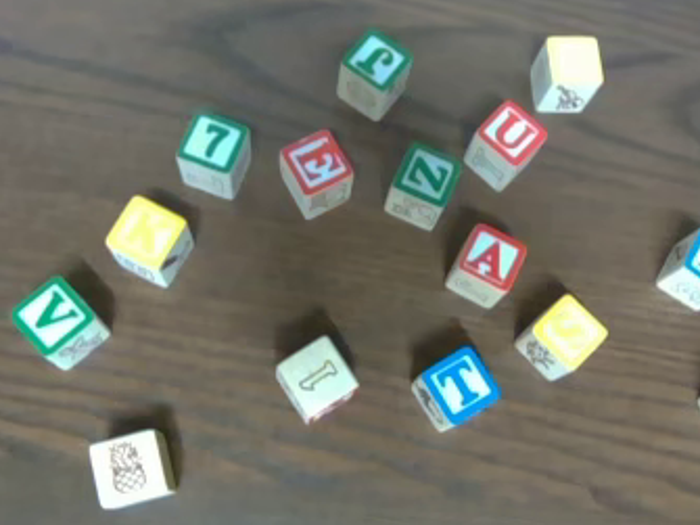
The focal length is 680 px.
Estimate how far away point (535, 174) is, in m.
0.399
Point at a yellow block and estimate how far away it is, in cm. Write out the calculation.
Location: (149, 229)
Endpoints: (119, 219), (171, 246)
Size in the image = sqrt((171 - 119)^2 + (246 - 219)^2) = 59 px
Actual size: about 2.9 cm
Depth = focal length * actual size / size in the image = 680 * 2.9 / 59 = 33.4 cm
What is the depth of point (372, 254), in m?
0.377
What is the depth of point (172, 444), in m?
0.345
